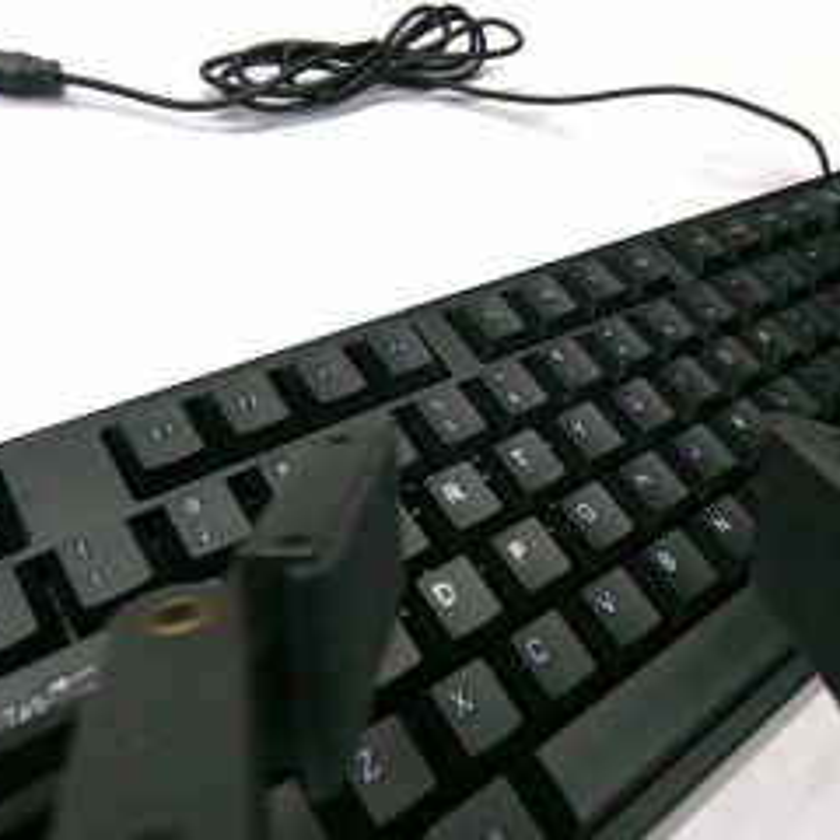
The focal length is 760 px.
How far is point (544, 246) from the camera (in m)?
0.257
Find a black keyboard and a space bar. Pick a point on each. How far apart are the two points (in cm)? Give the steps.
Black keyboard: at (589, 663), depth ≈ 14.5 cm
Space bar: at (589, 768), depth ≈ 13.4 cm
Offset across the image ≈ 1.5 cm
Depth offset = 14.5 - 13.4 = 1.1 cm
Total distance = √(offset across the image² + depth offset²) = √(1.5² + 1.1²) = 1.9 cm
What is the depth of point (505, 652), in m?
0.144
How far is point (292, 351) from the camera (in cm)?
17.4
